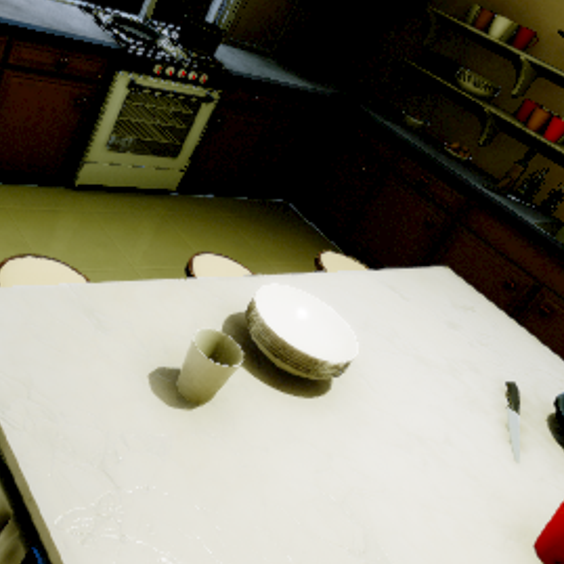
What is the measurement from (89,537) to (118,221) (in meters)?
2.67

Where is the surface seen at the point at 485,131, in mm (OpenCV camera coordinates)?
(1237, -987, 4505)

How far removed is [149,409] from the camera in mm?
1348

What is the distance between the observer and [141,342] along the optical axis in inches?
59.1

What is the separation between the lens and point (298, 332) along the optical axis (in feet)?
5.80

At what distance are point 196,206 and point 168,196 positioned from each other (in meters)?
0.19

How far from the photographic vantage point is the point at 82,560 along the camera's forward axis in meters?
1.02

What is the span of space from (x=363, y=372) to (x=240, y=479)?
0.64 metres

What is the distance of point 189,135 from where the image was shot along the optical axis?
150 inches

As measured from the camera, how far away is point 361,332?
81.4 inches

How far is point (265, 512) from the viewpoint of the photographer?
1.30 m

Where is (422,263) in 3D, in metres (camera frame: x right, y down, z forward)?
(0.80, -0.14, 4.34)

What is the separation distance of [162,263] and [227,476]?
7.30ft

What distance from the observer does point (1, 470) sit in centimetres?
118

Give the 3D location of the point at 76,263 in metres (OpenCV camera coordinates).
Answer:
(-0.98, -0.09, 3.04)

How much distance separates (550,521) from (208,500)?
2.58 feet

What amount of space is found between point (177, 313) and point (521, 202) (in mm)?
3119

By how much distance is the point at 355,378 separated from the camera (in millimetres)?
1841
